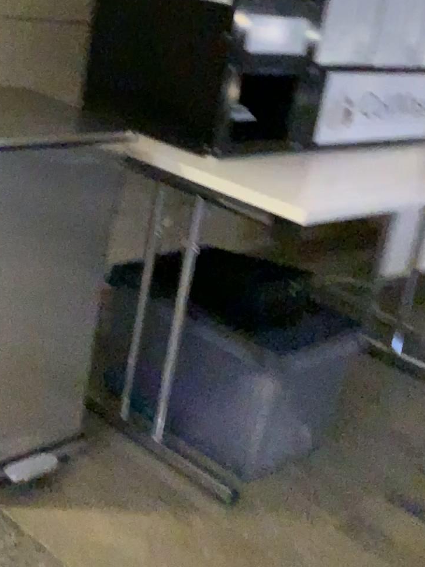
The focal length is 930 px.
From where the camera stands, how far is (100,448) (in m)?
2.23

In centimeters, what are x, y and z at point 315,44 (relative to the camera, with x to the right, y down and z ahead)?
(22, -52, 203)

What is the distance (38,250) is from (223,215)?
5.77 ft

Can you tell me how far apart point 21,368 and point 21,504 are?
30 cm

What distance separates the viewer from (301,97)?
2055 millimetres

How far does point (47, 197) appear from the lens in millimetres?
1740

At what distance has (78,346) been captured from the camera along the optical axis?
79.3 inches

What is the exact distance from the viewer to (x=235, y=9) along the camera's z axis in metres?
1.88

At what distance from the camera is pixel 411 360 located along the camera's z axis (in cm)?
308

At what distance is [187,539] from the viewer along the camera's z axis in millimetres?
1935

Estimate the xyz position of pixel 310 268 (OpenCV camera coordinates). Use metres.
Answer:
(0.40, -0.06, 3.77)

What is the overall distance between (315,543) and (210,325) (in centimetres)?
55

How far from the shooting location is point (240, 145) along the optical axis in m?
2.05

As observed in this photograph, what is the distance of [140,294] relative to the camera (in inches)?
92.4

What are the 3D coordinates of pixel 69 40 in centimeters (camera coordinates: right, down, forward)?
(-41, -69, 261)
